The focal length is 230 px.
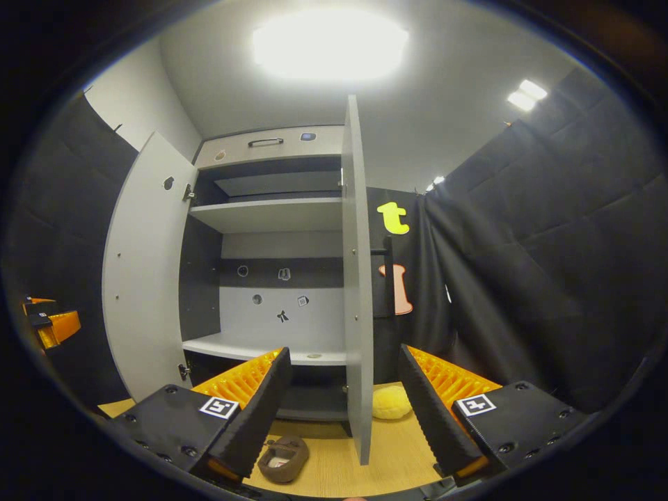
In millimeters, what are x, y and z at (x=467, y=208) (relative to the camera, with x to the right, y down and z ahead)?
(678, -250, 975)

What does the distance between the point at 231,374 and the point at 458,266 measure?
113.2cm

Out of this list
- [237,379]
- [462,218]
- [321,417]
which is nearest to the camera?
[237,379]

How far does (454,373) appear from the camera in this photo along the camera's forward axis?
0.295 ft

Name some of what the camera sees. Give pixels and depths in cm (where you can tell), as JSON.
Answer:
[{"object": "grey shoe cabinet", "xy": [273, 212], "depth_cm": 62.4}, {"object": "brown shoe", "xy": [283, 458]}]

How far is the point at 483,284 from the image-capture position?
832mm

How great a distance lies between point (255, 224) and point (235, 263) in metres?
0.195

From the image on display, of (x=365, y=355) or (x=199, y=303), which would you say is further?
(x=199, y=303)

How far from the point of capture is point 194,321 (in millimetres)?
546

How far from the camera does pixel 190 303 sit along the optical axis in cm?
54.4

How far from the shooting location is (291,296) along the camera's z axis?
75.5cm

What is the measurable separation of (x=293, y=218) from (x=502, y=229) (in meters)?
0.841

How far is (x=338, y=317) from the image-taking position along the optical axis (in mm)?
742

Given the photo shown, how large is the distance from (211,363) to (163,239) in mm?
472

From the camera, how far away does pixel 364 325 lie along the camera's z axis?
236 millimetres

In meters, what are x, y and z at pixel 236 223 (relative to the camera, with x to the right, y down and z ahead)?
(-0.329, -0.103, 0.694)

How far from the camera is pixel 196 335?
21.24 inches

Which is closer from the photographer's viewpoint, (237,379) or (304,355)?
(237,379)
